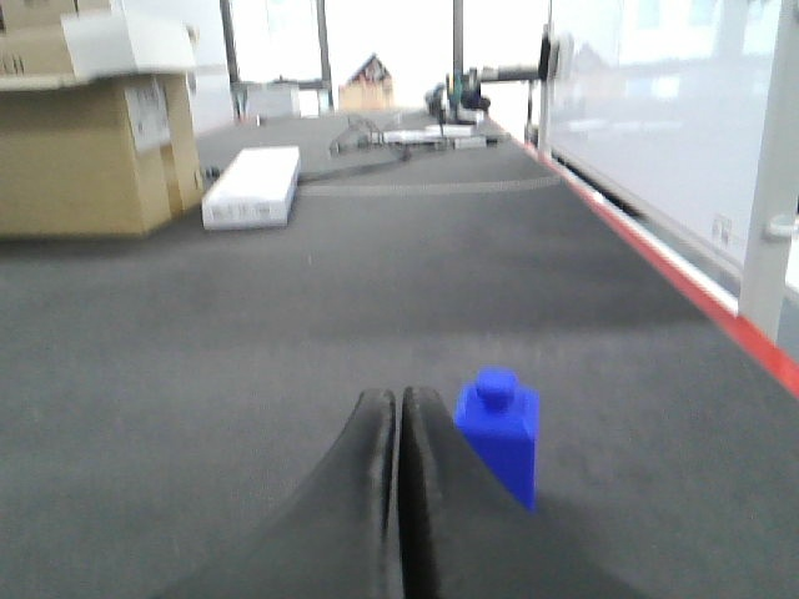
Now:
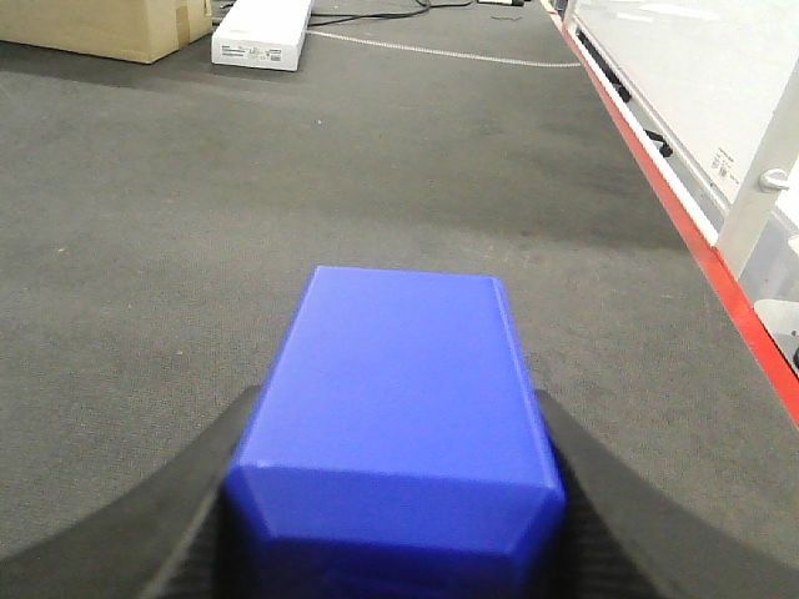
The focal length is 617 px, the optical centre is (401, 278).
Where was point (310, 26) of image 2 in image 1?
[298, 186]
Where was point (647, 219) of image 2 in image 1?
[659, 297]
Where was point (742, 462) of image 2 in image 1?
out of view
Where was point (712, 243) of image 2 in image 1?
[734, 311]
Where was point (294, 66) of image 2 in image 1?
[284, 221]
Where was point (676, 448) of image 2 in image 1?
[756, 529]
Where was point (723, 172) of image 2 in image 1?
[725, 236]
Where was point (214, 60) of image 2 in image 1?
[206, 226]
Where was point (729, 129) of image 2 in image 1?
[719, 196]
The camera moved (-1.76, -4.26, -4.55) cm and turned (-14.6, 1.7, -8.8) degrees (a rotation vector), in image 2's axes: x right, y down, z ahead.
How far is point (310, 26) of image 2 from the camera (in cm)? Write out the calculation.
In image 1: (298, 186)
Lens distortion: small
Corrected for the turn = (298, 186) rotated by (14.6, -1.7, 8.8) degrees = (300, -3)
Disparity in y = -3 - 26 = -29 px
Pixels from centre = -3 - 278 = -281 px
Depth = (focal length * move down - pixels from centre * move ahead) / disparity = (617 * (-4.26) - (-281) * (-4.55)) / (-29) = (-2628.42 - 1278.55) / (-29) = -3906.97 / (-29) = 134.7 cm
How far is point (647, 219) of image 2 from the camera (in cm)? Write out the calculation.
In image 1: (659, 297)
Lens distortion: small
Corrected for the turn = (659, 297) rotated by (14.6, -1.7, 8.8) degrees = (648, 177)
Disparity in y = 177 - 219 = -42 px
Pixels from centre = 177 - 278 = -101 px
Depth = (focal length * move down - pixels from centre * move ahead) / disparity = (617 * (-4.26) - (-101) * (-4.55)) / (-42) = (-2628.42 - 459.55) / (-42) = -3087.97 / (-42) = 73.5 cm
